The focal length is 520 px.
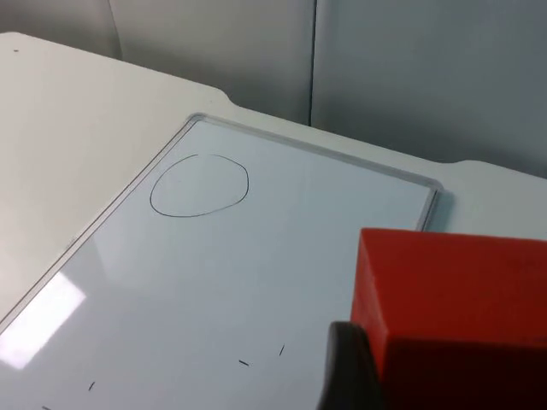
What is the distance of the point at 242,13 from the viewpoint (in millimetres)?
810

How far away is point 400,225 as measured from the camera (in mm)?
659

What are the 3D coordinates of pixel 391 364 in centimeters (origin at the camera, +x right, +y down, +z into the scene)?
(2.0, 2.5, 9.0)

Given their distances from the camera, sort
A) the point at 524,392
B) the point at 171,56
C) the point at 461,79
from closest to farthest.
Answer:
the point at 524,392 < the point at 461,79 < the point at 171,56

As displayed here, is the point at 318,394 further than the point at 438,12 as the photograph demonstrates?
No

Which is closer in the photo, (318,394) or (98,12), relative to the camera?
(318,394)

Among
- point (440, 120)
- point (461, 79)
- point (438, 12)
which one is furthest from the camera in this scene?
point (440, 120)

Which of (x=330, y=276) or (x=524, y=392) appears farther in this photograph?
(x=330, y=276)

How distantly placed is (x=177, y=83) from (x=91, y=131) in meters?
0.175

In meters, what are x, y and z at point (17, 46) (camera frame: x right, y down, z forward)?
(-0.473, -0.322, 0.974)

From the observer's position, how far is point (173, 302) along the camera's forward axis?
0.582 meters

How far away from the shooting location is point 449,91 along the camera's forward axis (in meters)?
0.739

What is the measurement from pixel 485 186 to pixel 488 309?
2.215 feet

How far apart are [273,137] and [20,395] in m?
0.469

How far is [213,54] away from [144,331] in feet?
1.733

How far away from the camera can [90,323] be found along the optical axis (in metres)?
0.566

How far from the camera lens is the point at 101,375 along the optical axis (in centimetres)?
52.5

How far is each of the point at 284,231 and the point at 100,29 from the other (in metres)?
0.603

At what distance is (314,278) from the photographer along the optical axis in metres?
0.604

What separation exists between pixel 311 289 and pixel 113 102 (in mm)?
481

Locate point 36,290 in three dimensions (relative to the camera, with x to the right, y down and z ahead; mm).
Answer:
(-269, 81, 598)

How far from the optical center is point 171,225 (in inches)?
25.99

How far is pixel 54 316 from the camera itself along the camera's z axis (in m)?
0.573
